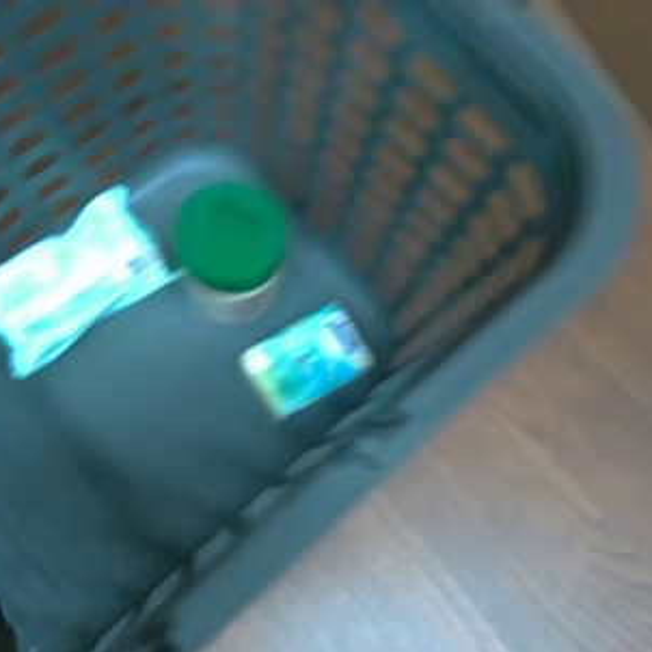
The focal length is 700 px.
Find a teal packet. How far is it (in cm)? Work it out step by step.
Location: (91, 268)
Opposite edges: (43, 241), (92, 322)
Apparent span = √((92 − 43)² + (322 − 241)²) = 95 px
Physical span ≈ 6.5 cm
Distance = focal length × physical span / apparent span = 700 × 6.5 / 95 = 47.9 cm
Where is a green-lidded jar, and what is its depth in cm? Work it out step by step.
Location: (232, 219)
Opposite edges: (175, 252), (286, 252)
Apparent span = 286 − 175 = 111 px
Physical span ≈ 6.5 cm
Distance = focal length × physical span / apparent span = 700 × 6.5 / 111 = 41.0 cm
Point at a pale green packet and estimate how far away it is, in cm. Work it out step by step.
Location: (314, 357)
Opposite edges: (257, 389), (357, 332)
Apparent span = √((357 − 257)² + (389 − 332)²) = 115 px
Physical span ≈ 7.7 cm
Distance = focal length × physical span / apparent span = 700 × 7.7 / 115 = 46.9 cm
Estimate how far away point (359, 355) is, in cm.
47.2
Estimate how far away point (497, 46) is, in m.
0.278
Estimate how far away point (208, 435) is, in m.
0.472
